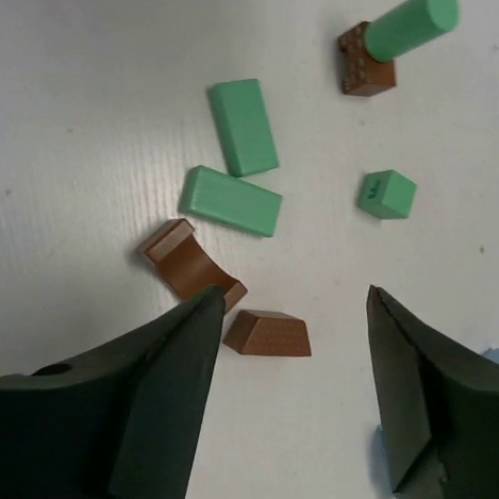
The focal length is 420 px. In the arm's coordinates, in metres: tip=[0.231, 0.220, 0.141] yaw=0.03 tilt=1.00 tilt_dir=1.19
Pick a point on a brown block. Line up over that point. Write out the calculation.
Brown block: at (180, 260)
Spot straight below the gripper: (197, 275)
Gap right in the picture ≈ -0.011 m
Gap up in the picture ≈ 0.009 m
Picture right, in the arm's axes = (cos(yaw), sin(yaw)) = (cos(0.03), sin(0.03)) = (1.000, 0.030)
Picture up, in the arm's axes = (-sin(yaw), cos(yaw)) = (-0.030, 1.000)
Move = gap right × picture right + gap up × picture up = -0.011 × (1.000, 0.030) + 0.009 × (-0.030, 1.000) = (-0.011, 0.009) m
Target = tip + move = (0.231, 0.220) + (-0.011, 0.009) = (0.220, 0.229) m
Distance to move = √((-0.011)² + 0.009²) = 0.014 m
Lined up already (within 0.02 m)? 0.014 < 0.02, so yes
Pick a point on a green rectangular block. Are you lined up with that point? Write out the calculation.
Green rectangular block: at (216, 196)
Spot straight below the gripper: (197, 275)
Gap right in the picture ≈ 0.012 m
Gap up in the picture ≈ 0.049 m
Picture right, in the arm's axes = (cos(yaw), sin(yaw)) = (cos(0.03), sin(0.03)) = (1.000, 0.030)
Picture up, in the arm's axes = (-sin(yaw), cos(yaw)) = (-0.030, 1.000)
Move = gap right × picture right + gap up × picture up = 0.012 × (1.000, 0.030) + 0.049 × (-0.030, 1.000) = (0.011, 0.049) m
Target = tip + move = (0.231, 0.220) + (0.011, 0.049) = (0.242, 0.269) m
Distance to move = √(0.011² + 0.049²) = 0.050 m
Lined up (within 0.02 m)? 0.050 ≥ 0.02, so no
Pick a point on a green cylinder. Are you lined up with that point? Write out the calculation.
Green cylinder: at (426, 15)
Spot straight below the gripper: (197, 275)
Gap right in the picture ≈ 0.117 m
Gap up in the picture ≈ 0.158 m
Picture right, in the arm's axes = (cos(yaw), sin(yaw)) = (cos(0.03), sin(0.03)) = (1.000, 0.030)
Picture up, in the arm's axes = (-sin(yaw), cos(yaw)) = (-0.030, 1.000)
Move = gap right × picture right + gap up × picture up = 0.117 × (1.000, 0.030) + 0.158 × (-0.030, 1.000) = (0.112, 0.162) m
Target = tip + move = (0.231, 0.220) + (0.112, 0.162) = (0.343, 0.382) m
Distance to move = √(0.112² + 0.162²) = 0.197 m
Lined up (within 0.02 m)? 0.197 ≥ 0.02, so no
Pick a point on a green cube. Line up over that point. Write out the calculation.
Green cube: at (388, 193)
Spot straight below the gripper: (197, 275)
Gap right in the picture ≈ 0.141 m
Gap up in the picture ≈ 0.058 m
Picture right, in the arm's axes = (cos(yaw), sin(yaw)) = (cos(0.03), sin(0.03)) = (1.000, 0.030)
Picture up, in the arm's axes = (-sin(yaw), cos(yaw)) = (-0.030, 1.000)
Move = gap right × picture right + gap up × picture up = 0.141 × (1.000, 0.030) + 0.058 × (-0.030, 1.000) = (0.139, 0.062) m
Target = tip + move = (0.231, 0.220) + (0.139, 0.062) = (0.370, 0.282) m
Distance to move = √(0.139² + 0.062²) = 0.152 m
Lined up already (within 0.02 m)? 0.152 ≥ 0.02, so no
